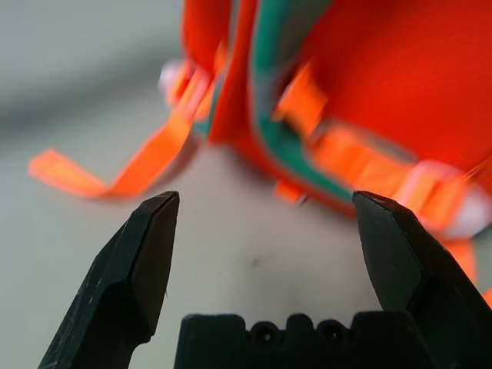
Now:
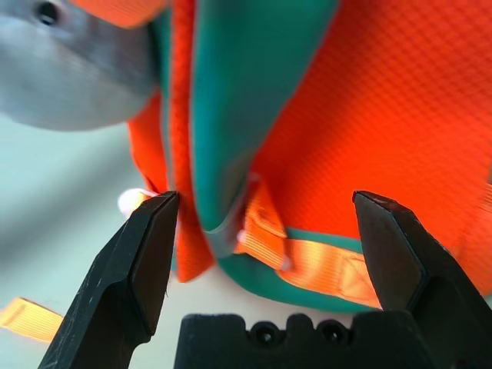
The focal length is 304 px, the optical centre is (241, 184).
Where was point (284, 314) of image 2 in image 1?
[289, 214]
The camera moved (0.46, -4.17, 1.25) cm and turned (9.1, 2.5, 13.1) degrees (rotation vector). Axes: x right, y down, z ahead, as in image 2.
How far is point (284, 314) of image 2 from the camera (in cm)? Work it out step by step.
Match in image 1: (289, 214)
Lens distortion: small
Without the rotation = (289, 214) rotated by (-9.1, -2.5, -13.1) degrees = (288, 253)
Disparity in y = 253 - 314 = -61 px
Pixels from centre = 253 - 184 = 69 px
Depth = (focal length * move down - pixels from centre * move ahead) / disparity = (304 * (-4.17) - 69 * 1.25) / (-61) = (-1267.68 - 86.25) / (-61) = -1353.93 / (-61) = 22.2 cm
